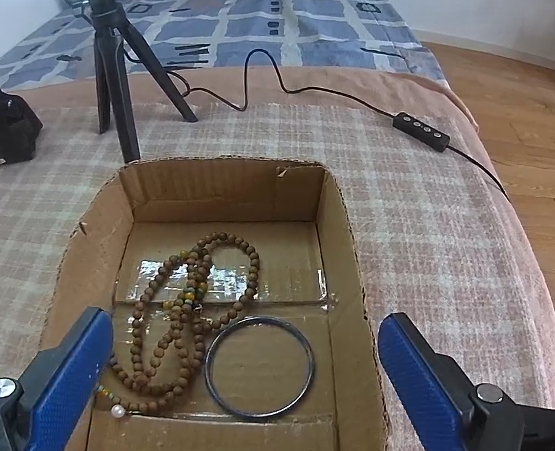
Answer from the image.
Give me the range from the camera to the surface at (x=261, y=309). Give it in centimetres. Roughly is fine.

Roughly 26 centimeters.

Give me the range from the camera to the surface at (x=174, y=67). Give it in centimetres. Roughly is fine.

Roughly 55 centimeters.

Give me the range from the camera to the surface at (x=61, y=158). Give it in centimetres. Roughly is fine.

Roughly 38 centimeters.

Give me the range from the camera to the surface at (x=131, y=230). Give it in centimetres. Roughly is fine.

Roughly 30 centimeters.

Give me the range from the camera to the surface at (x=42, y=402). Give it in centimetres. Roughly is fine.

Roughly 6 centimeters.

